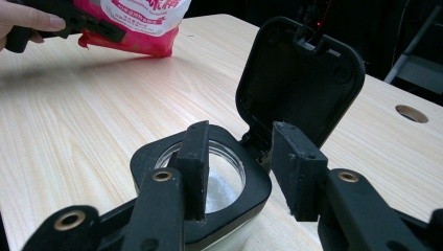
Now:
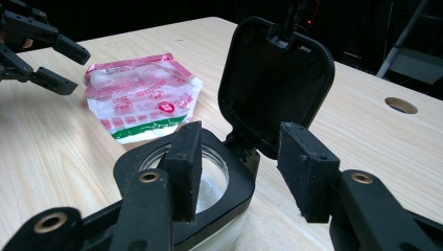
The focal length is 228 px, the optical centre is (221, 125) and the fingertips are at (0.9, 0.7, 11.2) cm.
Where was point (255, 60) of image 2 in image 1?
[279, 60]
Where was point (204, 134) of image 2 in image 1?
[219, 132]
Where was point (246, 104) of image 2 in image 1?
[265, 104]
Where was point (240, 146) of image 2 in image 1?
[256, 147]
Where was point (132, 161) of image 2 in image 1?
[149, 156]
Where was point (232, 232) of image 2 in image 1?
[244, 233]
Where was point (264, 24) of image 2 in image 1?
[292, 25]
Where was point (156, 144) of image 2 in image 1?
[172, 140]
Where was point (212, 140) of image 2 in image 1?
[228, 139]
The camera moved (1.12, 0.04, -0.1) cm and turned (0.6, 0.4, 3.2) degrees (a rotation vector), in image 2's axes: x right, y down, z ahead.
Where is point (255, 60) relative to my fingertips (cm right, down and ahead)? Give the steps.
In image 1: (279, 60)
Lens distortion: small
Without the rotation = (279, 60) rotated by (-0.6, -0.4, -3.2) degrees = (274, 60)
Parallax in x = 274 - 255 = 19 px
Pixels from centre = 274 - 221 = 53 px
Depth = (focal length × move right - pixels from centre × move ahead) / parallax = (228 × 1.12 - 53 × (-0.1)) / 19 = (255.36 - (-5.3)) / 19 = 260.66 / 19 = 13.7 cm
Right of the camera = (x - centre x) × depth / focal length = (255 - 221) × 13.7 / 228 = 2.0 cm
Down from the camera = (y - centre y) × depth / focal length = (60 - 125) × 13.7 / 228 = -3.9 cm
Offset = (right, down, depth) - fingertips = (2.0, -3.9, 13.7) - (0.9, 0.7, 11.2) = (1.1, -4.6, 2.5) cm
Is that point where the fingertips would close? no
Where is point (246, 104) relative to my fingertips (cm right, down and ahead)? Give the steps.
In image 1: (265, 104)
Lens distortion: small
Without the rotation = (265, 104) rotated by (-0.6, -0.4, -3.2) degrees = (262, 104)
Parallax in x = 262 - 246 = 16 px
Pixels from centre = 262 - 221 = 41 px
Depth = (focal length × move right - pixels from centre × move ahead) / parallax = (228 × 1.12 - 41 × (-0.1)) / 16 = (255.36 - (-4.1)) / 16 = 259.46 / 16 = 16.2 cm
Right of the camera = (x - centre x) × depth / focal length = (246 - 221) × 16.2 / 228 = 1.8 cm
Down from the camera = (y - centre y) × depth / focal length = (104 - 125) × 16.2 / 228 = -1.5 cm
Offset = (right, down, depth) - fingertips = (1.8, -1.5, 16.2) - (0.9, 0.7, 11.2) = (0.9, -2.2, 5.0) cm
Is that point where the fingertips would close? no
